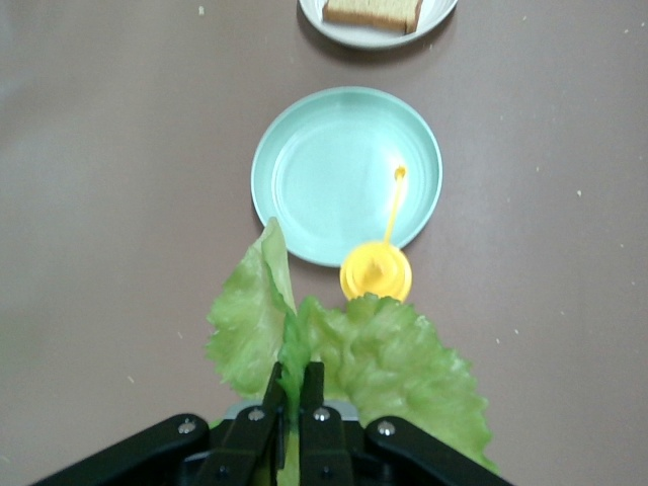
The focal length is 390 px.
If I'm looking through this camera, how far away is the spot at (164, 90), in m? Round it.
About 0.49 m
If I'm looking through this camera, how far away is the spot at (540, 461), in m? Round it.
About 0.33 m
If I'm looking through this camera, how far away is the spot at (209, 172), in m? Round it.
About 0.45 m
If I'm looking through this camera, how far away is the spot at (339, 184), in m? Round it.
About 0.42 m
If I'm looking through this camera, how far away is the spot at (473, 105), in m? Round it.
About 0.43 m
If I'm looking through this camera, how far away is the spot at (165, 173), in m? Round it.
About 0.46 m
